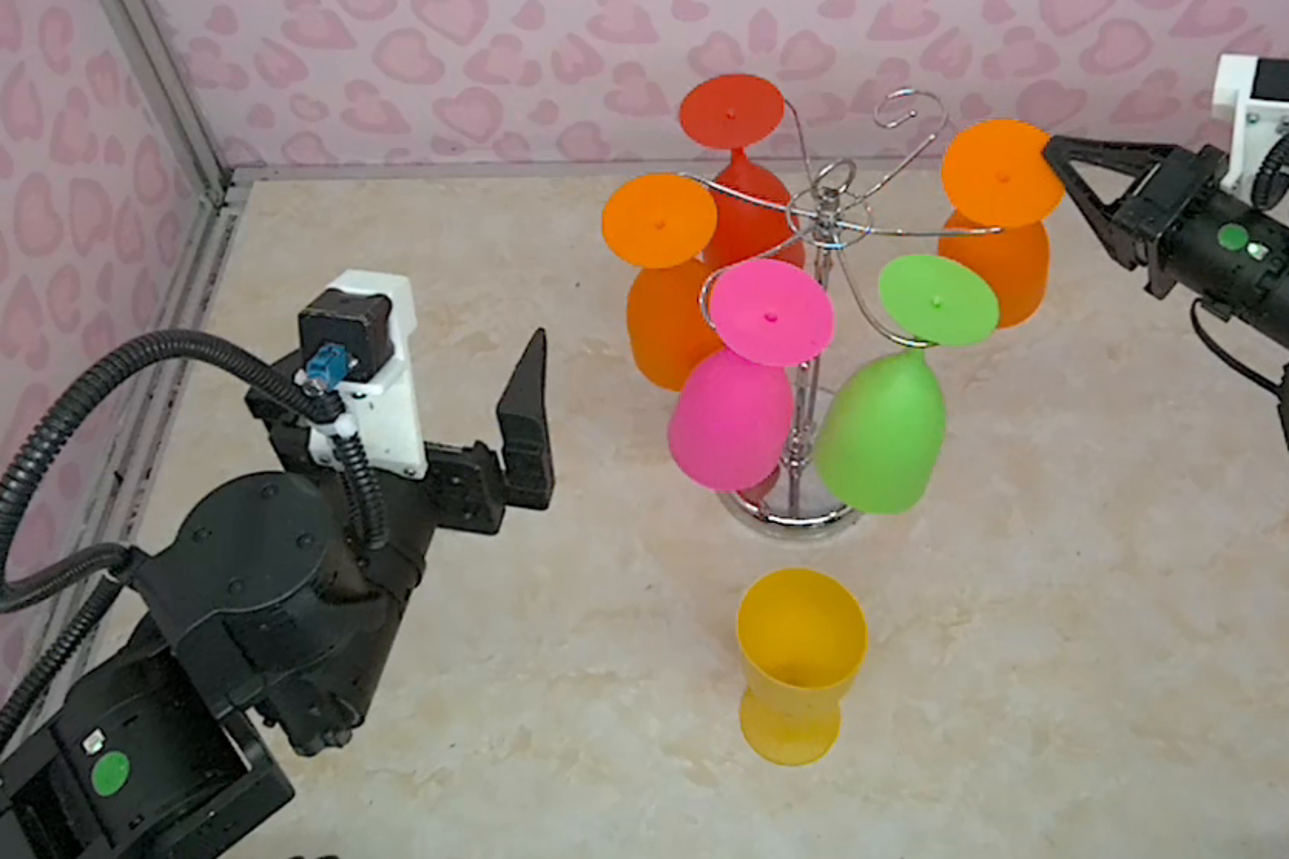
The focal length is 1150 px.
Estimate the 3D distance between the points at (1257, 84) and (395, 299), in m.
0.499
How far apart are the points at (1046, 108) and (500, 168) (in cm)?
58.5
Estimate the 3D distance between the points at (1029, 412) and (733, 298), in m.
0.457
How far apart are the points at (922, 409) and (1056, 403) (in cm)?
35.5
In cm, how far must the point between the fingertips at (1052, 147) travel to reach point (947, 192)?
7.2
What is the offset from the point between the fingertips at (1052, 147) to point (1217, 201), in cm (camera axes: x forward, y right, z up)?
-7.0, 7.1, -3.7
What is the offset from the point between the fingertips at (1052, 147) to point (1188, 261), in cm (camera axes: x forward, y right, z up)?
-7.0, 5.5, -7.1
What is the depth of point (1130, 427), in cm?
102.9
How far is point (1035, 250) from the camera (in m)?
0.814
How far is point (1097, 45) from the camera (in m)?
1.155
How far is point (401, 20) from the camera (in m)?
1.122
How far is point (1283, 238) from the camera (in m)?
0.623
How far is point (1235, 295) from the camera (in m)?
0.630
